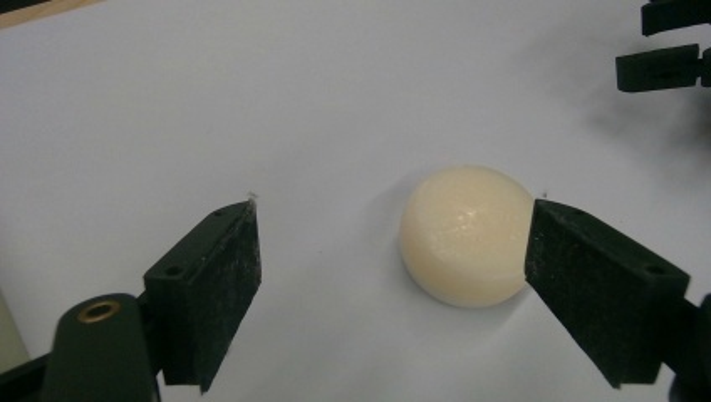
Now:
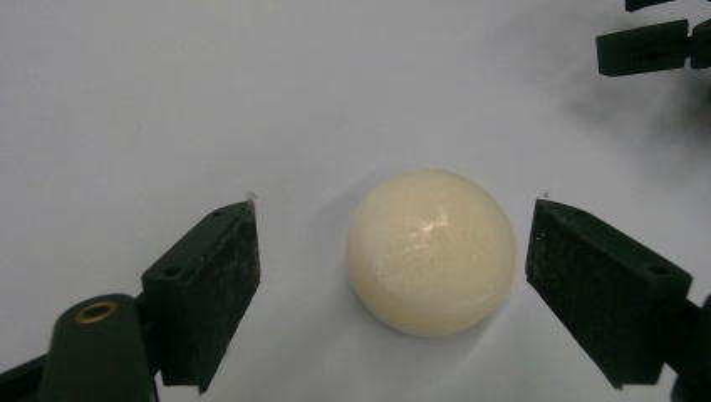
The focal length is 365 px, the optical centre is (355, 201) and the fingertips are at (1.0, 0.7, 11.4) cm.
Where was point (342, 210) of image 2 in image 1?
[393, 200]
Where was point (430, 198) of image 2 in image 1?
[473, 189]
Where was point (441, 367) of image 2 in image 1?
[479, 335]
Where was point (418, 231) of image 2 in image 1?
[465, 214]
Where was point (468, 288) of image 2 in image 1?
[508, 263]
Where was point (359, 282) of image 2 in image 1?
[413, 255]
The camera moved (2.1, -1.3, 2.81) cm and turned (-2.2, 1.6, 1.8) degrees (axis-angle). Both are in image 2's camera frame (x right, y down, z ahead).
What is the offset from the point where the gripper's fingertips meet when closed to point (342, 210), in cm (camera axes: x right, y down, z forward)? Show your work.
In image 1: (393, 200)
Lens distortion: small
Corrected for the turn = (393, 200) rotated by (2.2, -1.6, -1.8) degrees = (382, 185)
Disparity in x = 382 - 342 = 40 px
Pixels from centre = 382 - 355 = 27 px
Depth = (focal length · move right - pixels from centre · move ahead) / disparity = (365 · 2.1 - 27 · 2.81) / 40 = (766.5 - 75.87) / 40 = 690.63 / 40 = 17.3 cm
Right of the camera = (x - centre x) · depth / focal length = (342 - 355) · 17.3 / 365 = -0.6 cm
Down from the camera = (y - centre y) · depth / focal length = (210 - 201) · 17.3 / 365 = 0.4 cm
From the fingertips = (right, down, depth) - fingertips = (-0.6, 0.4, 17.3) - (1.0, 0.7, 11.4) = (-1.6, -0.3, 5.9) cm
Would closing now pinch that exact spot? no
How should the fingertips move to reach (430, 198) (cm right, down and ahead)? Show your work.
In image 1: (473, 189)
Lens distortion: small
Corrected for the turn = (473, 189) rotated by (2.2, -1.6, -1.8) degrees = (461, 172)
Disparity in x = 461 - 430 = 31 px
Pixels from centre = 461 - 355 = 106 px
Depth = (focal length · move right - pixels from centre · move ahead) / disparity = (365 · 2.1 - 106 · 2.81) / 31 = (766.5 - 297.86) / 31 = 468.64 / 31 = 15.1 cm
Right of the camera = (x - centre x) · depth / focal length = (430 - 355) · 15.1 / 365 = 3.1 cm
Down from the camera = (y - centre y) · depth / focal length = (198 - 201) · 15.1 / 365 = -0.1 cm
From the fingertips = (right, down, depth) - fingertips = (3.1, -0.1, 15.1) - (1.0, 0.7, 11.4) = (2.1, -0.8, 3.7) cm
Would closing now pinch that exact spot? no
